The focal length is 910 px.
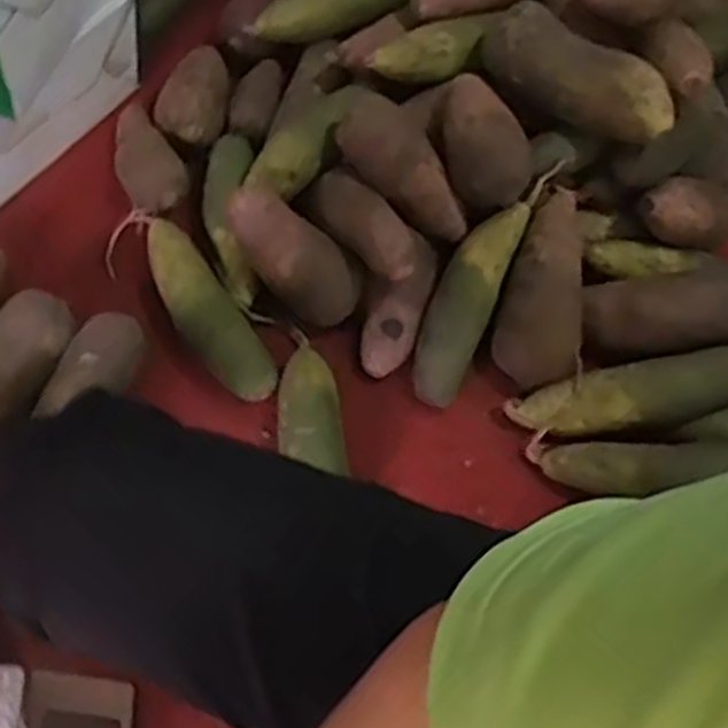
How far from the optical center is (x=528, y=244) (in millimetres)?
891

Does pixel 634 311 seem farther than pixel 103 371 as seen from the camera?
Yes

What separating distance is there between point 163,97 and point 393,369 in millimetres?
388

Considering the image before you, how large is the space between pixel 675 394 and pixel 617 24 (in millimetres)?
353

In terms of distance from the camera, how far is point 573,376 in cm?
88.5

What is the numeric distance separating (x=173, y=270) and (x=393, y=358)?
0.229m

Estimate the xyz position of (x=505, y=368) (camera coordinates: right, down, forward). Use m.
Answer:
(0.134, 0.004, 0.903)

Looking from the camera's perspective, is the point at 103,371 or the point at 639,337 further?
the point at 639,337

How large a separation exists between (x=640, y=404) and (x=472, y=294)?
183 millimetres

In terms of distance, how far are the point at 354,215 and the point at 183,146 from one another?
22.1cm

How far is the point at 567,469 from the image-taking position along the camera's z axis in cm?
85.1

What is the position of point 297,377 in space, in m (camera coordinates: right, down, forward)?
(-0.062, 0.012, 0.847)

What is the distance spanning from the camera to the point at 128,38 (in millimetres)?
978

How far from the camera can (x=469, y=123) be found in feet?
2.849

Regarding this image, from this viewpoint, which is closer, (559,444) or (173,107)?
(559,444)

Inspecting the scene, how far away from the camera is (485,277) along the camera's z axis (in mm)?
876

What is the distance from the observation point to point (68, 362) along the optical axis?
80.9 cm

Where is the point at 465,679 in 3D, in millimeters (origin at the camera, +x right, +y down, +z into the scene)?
(28, 89, 264)

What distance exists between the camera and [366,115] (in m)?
0.858

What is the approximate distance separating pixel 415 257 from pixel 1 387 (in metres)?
0.399

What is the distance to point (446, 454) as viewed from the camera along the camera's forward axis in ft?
2.917
